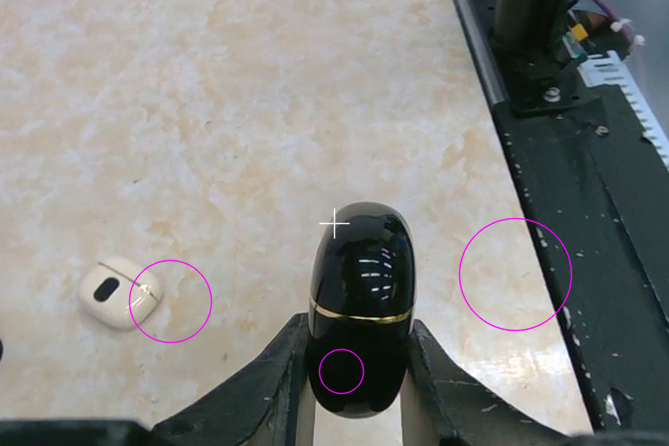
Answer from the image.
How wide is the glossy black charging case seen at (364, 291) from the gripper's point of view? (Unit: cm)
The glossy black charging case seen at (364, 291) is approximately 2.1 centimeters in width.

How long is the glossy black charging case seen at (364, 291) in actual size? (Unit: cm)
Based on the photo, the length of the glossy black charging case seen at (364, 291) is estimated at 4.8 centimeters.

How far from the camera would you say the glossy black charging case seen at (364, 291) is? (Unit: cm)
The z-distance from the camera to the glossy black charging case seen at (364, 291) is 10.4 centimeters.

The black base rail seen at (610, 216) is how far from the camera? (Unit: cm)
Judging by eye, the black base rail seen at (610, 216) is 38.8 centimeters from the camera.

